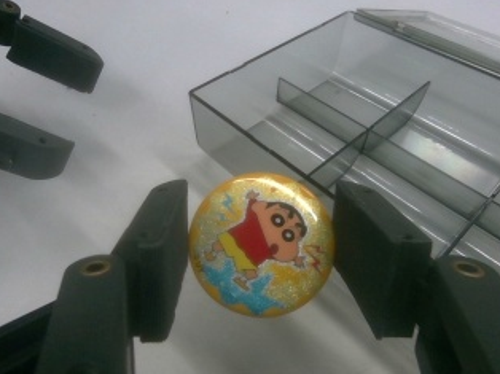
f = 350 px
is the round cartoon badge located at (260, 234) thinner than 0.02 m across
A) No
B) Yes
A) No

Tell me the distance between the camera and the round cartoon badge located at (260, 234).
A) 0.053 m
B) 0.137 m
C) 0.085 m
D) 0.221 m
C) 0.085 m

